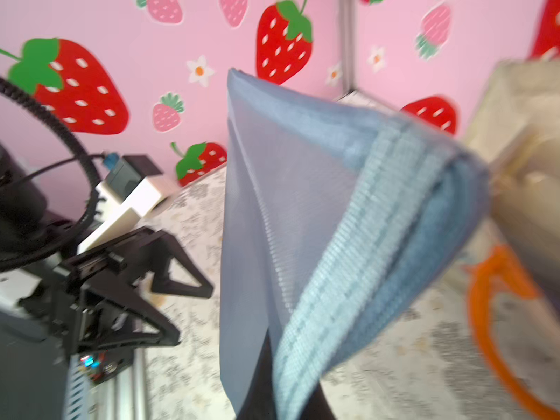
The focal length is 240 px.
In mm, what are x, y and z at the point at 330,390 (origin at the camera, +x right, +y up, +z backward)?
(68, -225, -319)

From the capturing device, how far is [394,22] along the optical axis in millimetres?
523

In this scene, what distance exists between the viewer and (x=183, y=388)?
0.368m

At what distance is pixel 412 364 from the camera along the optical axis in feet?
1.026

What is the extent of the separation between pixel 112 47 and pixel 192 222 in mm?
363

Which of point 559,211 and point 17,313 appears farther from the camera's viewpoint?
point 17,313

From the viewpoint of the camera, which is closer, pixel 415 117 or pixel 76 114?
pixel 76 114

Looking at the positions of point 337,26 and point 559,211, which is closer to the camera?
point 559,211

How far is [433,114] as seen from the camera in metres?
0.549

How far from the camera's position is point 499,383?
0.281 metres

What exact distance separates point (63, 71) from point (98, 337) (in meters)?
0.509

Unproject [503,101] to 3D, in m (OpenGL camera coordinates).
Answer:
(0.227, 0.103, -0.234)

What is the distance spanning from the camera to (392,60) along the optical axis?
577 millimetres

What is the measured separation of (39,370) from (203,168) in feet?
1.705

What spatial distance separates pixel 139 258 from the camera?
217 millimetres

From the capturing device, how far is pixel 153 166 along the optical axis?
0.697 feet

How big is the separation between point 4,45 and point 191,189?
392 millimetres
